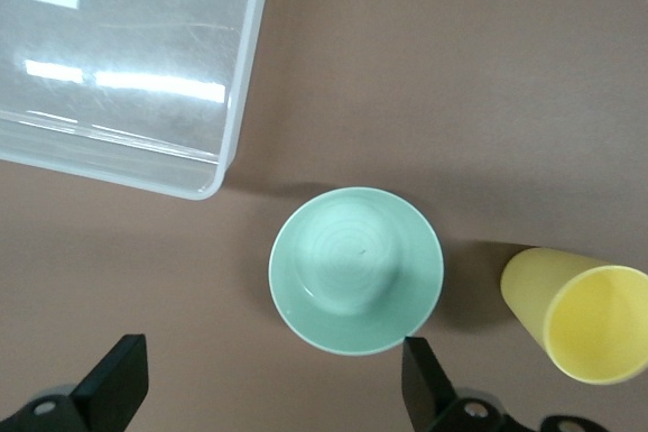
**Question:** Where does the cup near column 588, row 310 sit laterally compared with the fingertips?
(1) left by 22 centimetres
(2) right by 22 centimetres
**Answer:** (2)

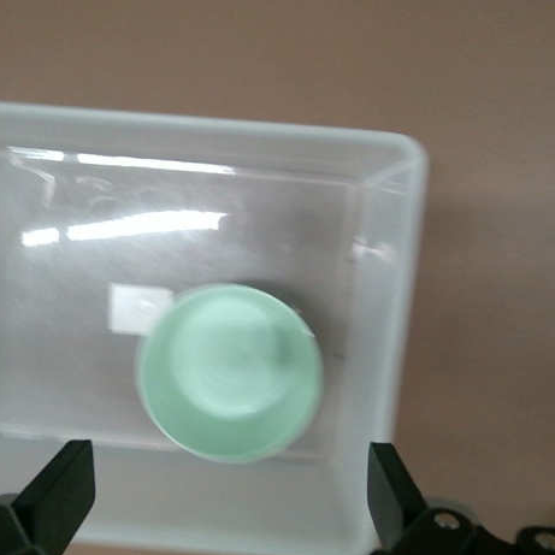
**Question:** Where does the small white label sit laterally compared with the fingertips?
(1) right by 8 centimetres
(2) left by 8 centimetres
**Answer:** (2)

